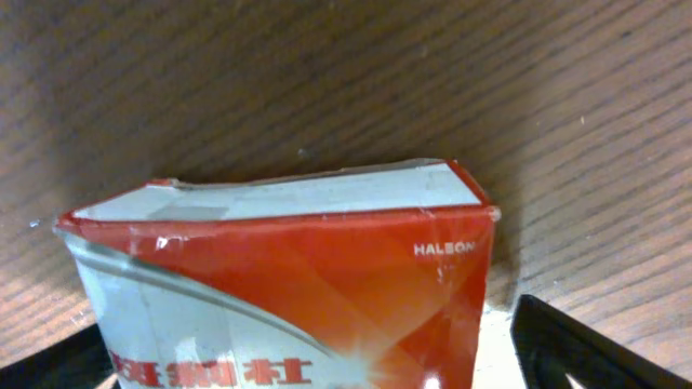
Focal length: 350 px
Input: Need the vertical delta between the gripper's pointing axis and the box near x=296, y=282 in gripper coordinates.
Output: 1.4 inches up
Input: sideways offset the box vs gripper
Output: 0.3 inches to the left
